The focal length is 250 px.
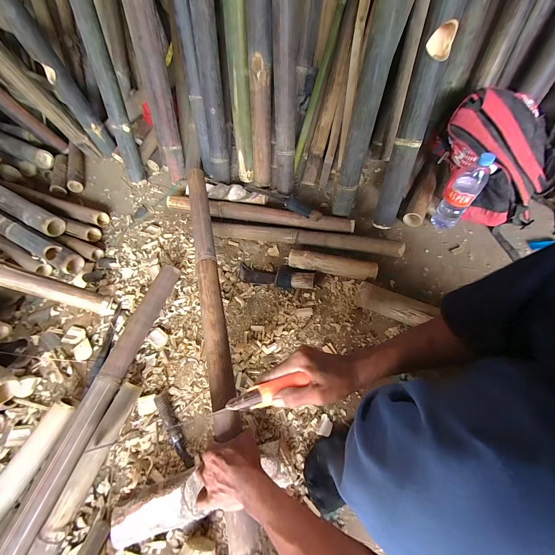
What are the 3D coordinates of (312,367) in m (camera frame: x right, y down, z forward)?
(0.050, 0.128, 0.349)

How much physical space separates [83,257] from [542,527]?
40.91 inches

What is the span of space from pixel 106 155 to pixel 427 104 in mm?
1225

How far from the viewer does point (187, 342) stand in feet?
2.173

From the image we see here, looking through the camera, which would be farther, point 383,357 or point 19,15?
point 19,15

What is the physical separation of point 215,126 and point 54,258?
2.178ft

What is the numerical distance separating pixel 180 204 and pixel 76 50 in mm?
928

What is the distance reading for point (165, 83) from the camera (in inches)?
29.82

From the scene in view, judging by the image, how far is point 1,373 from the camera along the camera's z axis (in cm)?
56.6

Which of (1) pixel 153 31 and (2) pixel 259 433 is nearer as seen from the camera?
(2) pixel 259 433

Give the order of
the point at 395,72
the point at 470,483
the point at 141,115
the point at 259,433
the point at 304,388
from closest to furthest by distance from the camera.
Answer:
the point at 470,483 < the point at 304,388 < the point at 259,433 < the point at 395,72 < the point at 141,115

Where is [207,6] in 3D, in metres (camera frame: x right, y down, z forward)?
(-0.180, -0.697, 0.634)

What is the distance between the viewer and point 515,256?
684mm

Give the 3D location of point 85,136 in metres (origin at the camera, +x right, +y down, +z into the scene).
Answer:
(-0.791, -0.583, 1.016)

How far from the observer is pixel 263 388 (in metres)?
0.368

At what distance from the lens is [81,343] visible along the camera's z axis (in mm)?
666

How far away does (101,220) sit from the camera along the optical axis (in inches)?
35.15

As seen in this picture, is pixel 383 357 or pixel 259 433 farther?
pixel 259 433

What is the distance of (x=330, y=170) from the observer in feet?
2.883

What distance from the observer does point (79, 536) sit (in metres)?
0.479

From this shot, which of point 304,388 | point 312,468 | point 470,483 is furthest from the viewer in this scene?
point 312,468

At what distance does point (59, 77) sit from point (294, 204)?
918 millimetres

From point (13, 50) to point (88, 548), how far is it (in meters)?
1.533
